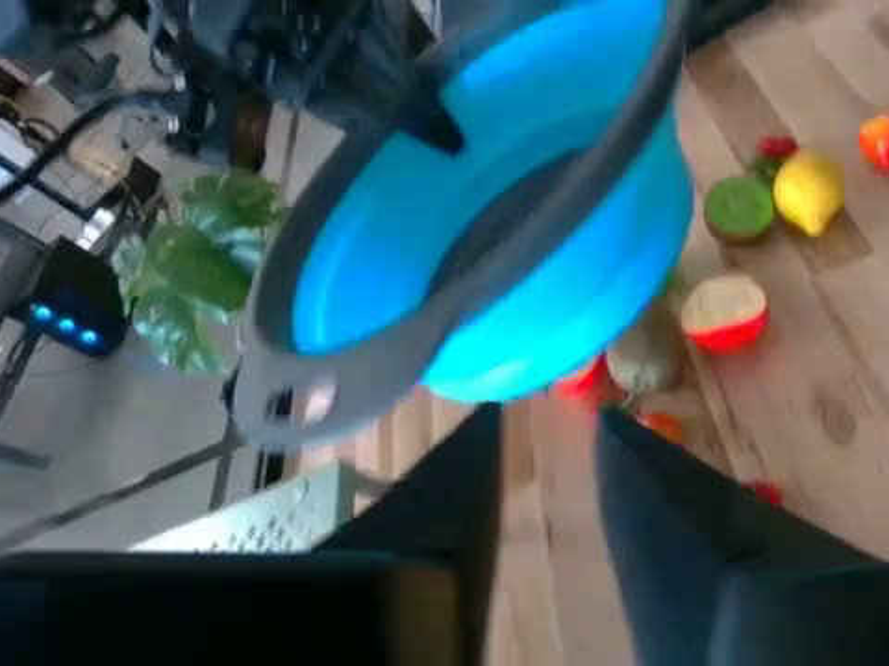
From the fingertips, how far forward (along the gripper axis) is the fruit near (x=808, y=185) in centimeters? A rough figure will do. -> That'd be 32 centimetres.
In the camera's picture, would you move the gripper up or down to point at the fruit near (x=808, y=185)? -> It has to go up to point at the fruit near (x=808, y=185).
Looking down from my wrist, is the fruit near (x=808, y=185) off to my left? Yes or no? -> no
